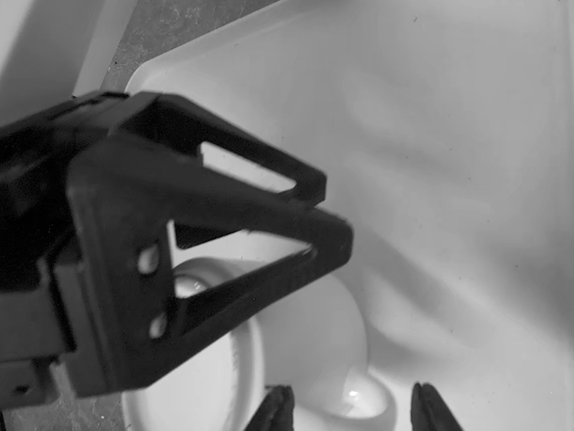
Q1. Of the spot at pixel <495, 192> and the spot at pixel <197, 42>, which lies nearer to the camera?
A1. It looks like the spot at pixel <495, 192> is nearer.

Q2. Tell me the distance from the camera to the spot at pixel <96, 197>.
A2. 9 cm or so.

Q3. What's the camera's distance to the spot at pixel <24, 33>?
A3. The camera is 10 cm from the spot at pixel <24, 33>.

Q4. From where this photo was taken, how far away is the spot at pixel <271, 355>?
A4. Around 13 cm.

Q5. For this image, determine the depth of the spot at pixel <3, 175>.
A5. Estimated at 9 cm.

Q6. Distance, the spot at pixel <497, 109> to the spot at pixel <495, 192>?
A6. Close to 4 cm.

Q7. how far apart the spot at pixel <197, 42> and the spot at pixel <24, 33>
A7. About 24 cm.

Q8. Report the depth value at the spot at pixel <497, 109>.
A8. The camera is 15 cm from the spot at pixel <497, 109>.

